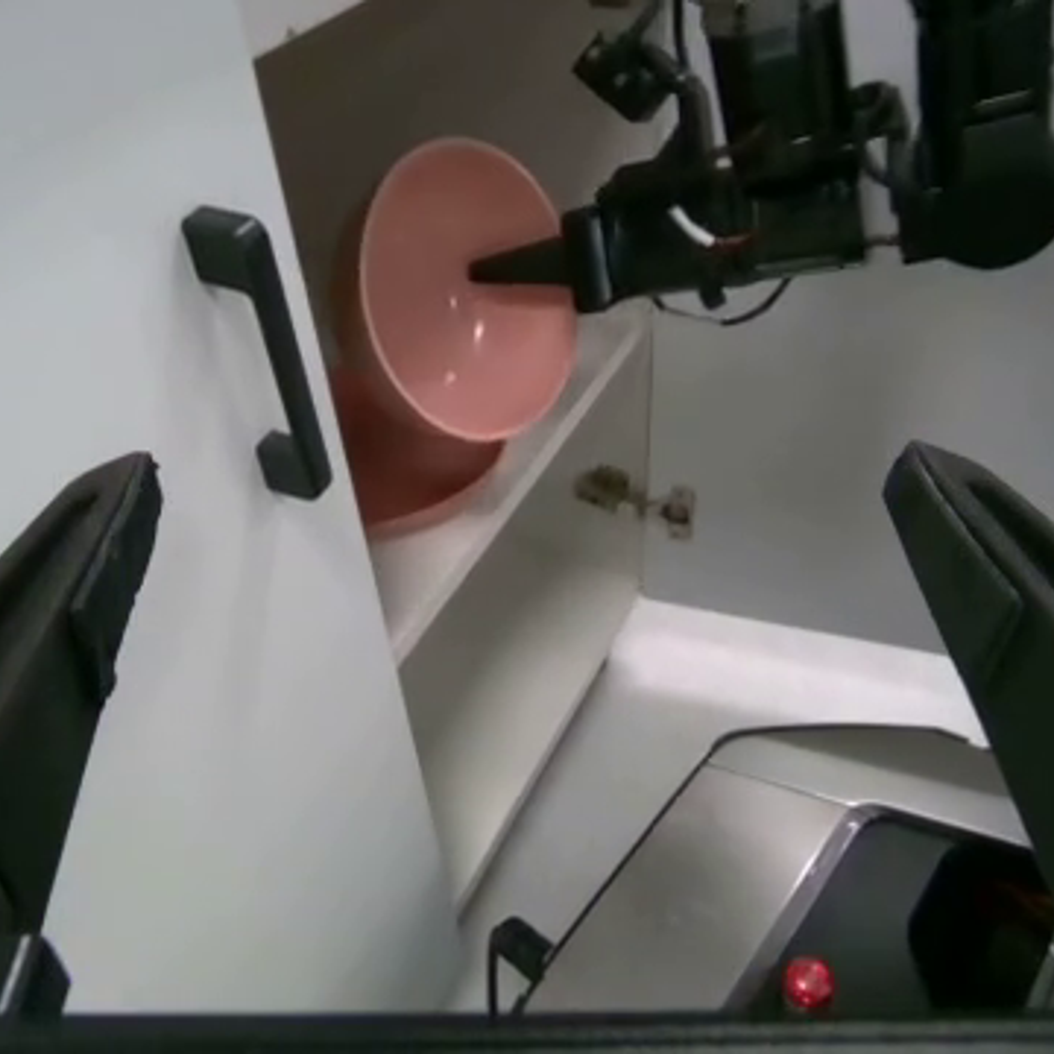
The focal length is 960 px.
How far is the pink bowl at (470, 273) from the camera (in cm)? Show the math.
Actual size ≈ 14.7 cm
Edge pixels: (444, 433), (491, 147)
Size in the image = √((491 - 444)² + (433 - 147)²) = 290 px
Distance from the camera = focal length · actual size / size in the image = 960 · 14.7 / 290 = 48.7 cm
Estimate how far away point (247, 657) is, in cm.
34.5
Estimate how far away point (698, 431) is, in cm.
72.2
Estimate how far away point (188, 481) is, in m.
0.296
